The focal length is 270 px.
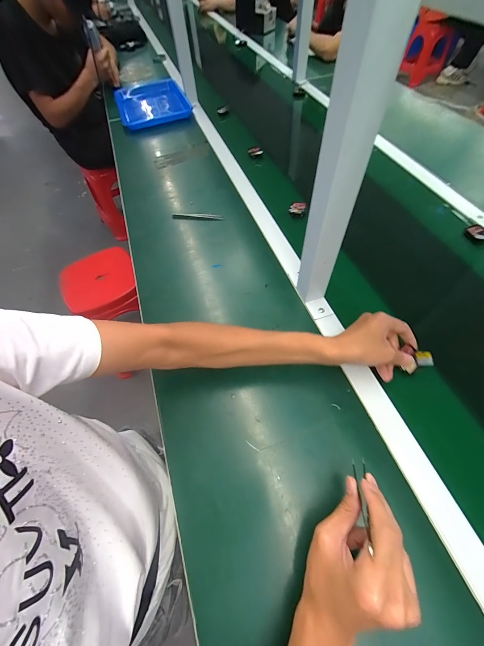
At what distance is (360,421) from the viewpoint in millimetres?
391

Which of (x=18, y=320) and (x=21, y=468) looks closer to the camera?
(x=21, y=468)

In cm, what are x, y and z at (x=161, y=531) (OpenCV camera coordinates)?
(-12.8, 33.3, 42.9)

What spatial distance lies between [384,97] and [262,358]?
0.309 metres

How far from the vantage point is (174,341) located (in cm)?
35.3

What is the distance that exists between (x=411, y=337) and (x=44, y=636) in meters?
0.508

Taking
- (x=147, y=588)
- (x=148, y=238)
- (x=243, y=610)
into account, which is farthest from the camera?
(x=148, y=238)

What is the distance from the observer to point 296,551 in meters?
0.318

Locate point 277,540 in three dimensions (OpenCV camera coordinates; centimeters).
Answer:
(4.3, 26.5, 32.6)

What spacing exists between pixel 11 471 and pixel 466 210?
86.7 cm

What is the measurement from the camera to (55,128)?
1.103 metres

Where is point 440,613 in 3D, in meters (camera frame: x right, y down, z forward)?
(0.217, 0.318, 0.293)

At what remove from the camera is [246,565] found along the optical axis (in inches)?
12.48

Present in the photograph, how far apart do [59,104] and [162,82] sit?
1.276 feet

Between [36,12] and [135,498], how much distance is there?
1781 mm

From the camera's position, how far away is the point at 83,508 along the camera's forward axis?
28.1 cm

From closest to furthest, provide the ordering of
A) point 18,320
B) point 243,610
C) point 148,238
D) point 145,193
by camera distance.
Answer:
point 18,320
point 243,610
point 148,238
point 145,193

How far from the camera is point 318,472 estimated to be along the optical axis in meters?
0.358

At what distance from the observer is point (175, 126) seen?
924 millimetres

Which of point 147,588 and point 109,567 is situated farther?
point 147,588

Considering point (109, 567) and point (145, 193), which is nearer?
point (109, 567)

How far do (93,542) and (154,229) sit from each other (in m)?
0.584

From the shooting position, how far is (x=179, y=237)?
62.2 centimetres
